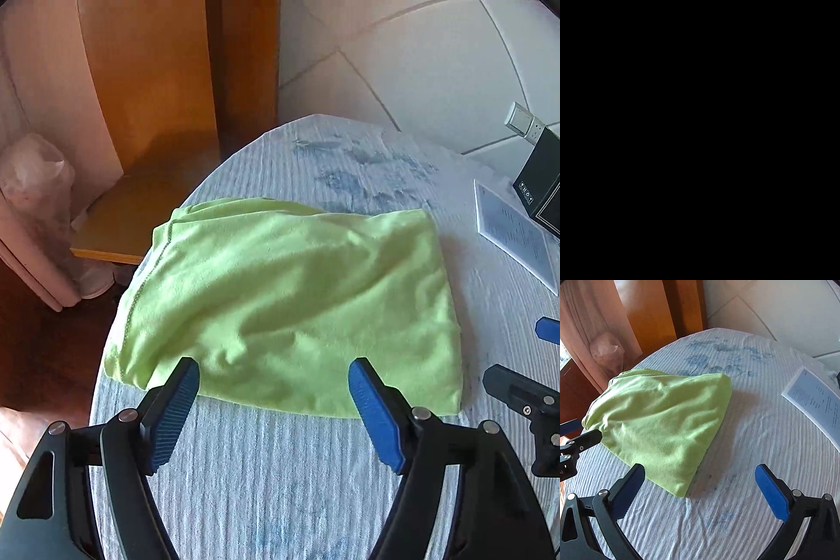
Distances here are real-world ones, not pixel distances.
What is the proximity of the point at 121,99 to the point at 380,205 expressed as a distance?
617mm

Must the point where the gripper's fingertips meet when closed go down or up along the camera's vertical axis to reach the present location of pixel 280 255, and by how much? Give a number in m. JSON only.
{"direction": "up", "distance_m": 0.059}

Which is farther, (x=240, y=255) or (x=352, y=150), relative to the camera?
(x=352, y=150)

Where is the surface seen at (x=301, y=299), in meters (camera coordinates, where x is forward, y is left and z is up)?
(0.190, -0.016, -0.014)

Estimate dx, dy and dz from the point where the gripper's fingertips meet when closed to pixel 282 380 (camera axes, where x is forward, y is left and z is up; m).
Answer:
(0.043, -0.005, -0.027)

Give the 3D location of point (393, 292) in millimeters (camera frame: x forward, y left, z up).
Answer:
(197, -90, -9)

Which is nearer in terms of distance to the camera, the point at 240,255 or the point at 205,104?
the point at 240,255

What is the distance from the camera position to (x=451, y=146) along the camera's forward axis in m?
0.55

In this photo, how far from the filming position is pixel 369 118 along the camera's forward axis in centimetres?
56.3

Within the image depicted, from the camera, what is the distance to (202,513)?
0.13 meters

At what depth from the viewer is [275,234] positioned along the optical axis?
0.21 m

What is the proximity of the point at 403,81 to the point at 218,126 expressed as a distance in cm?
46.5

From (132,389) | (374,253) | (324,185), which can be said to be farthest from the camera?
(324,185)

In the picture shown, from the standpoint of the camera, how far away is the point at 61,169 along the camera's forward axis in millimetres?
593

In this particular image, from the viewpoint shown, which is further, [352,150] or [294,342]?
[352,150]

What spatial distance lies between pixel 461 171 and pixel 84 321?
1.23 m

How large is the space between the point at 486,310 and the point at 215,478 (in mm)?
299

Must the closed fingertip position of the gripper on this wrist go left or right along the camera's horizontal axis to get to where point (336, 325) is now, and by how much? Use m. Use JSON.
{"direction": "right", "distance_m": 0.044}

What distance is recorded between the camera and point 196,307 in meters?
0.18

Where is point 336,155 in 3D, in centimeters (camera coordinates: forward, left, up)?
(35.3, -8.3, 18.2)

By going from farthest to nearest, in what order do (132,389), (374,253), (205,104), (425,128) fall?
(425,128)
(205,104)
(374,253)
(132,389)

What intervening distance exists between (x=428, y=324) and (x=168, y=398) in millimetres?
190

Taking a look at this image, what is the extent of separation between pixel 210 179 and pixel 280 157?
10.2cm

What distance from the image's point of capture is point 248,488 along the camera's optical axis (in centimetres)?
14.2

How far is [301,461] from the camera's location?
0.15 m

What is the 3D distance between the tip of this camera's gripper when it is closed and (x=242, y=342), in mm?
50

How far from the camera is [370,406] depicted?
0.09 metres
